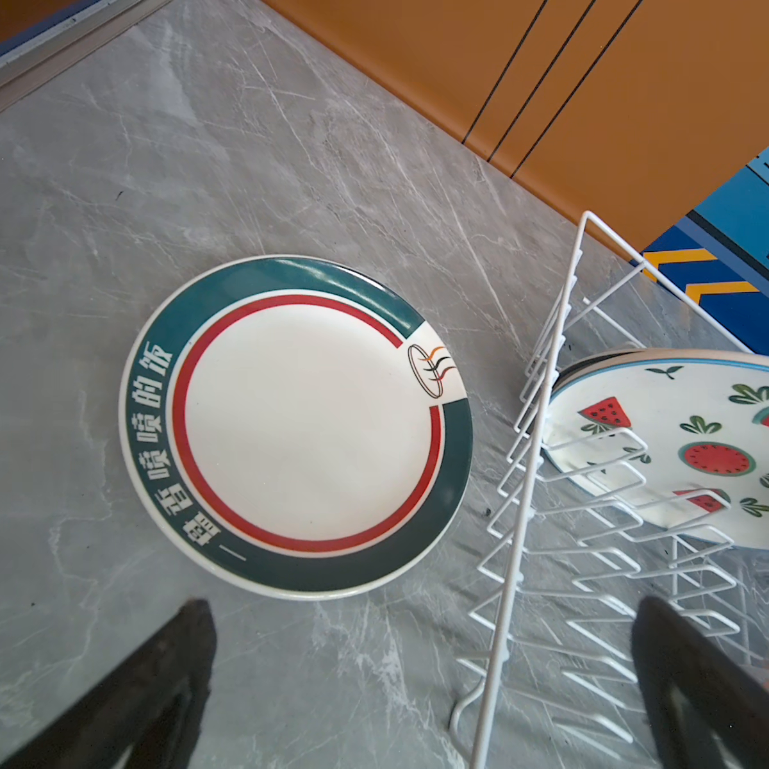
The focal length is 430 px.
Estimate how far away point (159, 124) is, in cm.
31.8
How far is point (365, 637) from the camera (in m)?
0.242
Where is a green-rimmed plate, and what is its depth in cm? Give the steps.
Pixel: (306, 427)
Endpoints: (122, 427), (471, 427)
Size in the image = 471 - 122 = 349 px
Actual size ≈ 19.6 cm
Depth = focal length × actual size / size in the image = 430 × 19.6 / 349 = 24.1 cm
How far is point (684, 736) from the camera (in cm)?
8.1
